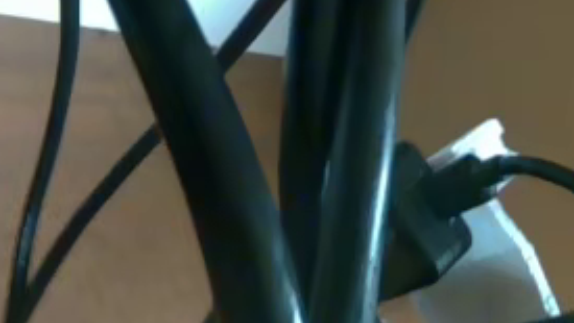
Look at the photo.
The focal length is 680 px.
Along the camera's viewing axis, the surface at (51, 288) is 20.7 inches out.
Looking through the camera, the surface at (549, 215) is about 36.7 inches away.
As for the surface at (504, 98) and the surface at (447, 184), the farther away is the surface at (504, 98).
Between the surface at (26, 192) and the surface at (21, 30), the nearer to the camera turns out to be the surface at (26, 192).
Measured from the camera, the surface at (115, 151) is 26.5 inches away.
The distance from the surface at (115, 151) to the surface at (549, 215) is 23.6 inches.
